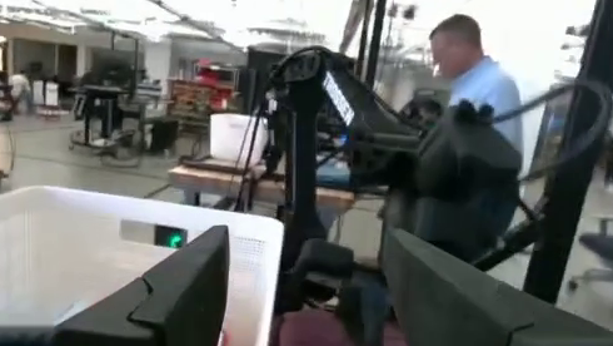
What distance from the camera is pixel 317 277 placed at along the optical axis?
32.2 cm

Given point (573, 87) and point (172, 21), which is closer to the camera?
point (573, 87)

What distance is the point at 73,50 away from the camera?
17.658ft

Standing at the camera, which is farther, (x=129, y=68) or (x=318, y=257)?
(x=129, y=68)

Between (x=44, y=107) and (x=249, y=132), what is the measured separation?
465.6 cm

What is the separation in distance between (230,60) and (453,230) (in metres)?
5.573

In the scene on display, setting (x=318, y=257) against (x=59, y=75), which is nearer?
(x=318, y=257)

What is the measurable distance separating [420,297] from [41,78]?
6468 mm

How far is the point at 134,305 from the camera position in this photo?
0.203 ft

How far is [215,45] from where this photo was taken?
17.980ft

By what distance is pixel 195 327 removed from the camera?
7.5 cm

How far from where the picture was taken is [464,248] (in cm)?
30.9

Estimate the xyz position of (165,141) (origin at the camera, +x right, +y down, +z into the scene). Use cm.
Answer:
(-197.7, -44.7, 554.6)

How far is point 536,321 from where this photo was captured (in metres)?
0.063

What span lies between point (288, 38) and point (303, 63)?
5046mm

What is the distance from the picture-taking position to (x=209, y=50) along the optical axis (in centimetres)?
548.8

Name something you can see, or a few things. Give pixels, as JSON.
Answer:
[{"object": "light blue shirt", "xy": [478, 75]}]

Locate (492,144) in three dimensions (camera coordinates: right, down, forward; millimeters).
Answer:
(157, -24, 357)
